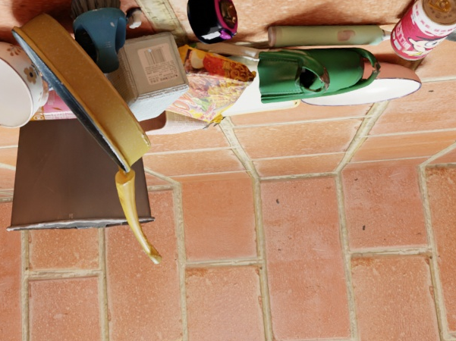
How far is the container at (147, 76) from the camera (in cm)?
86.7
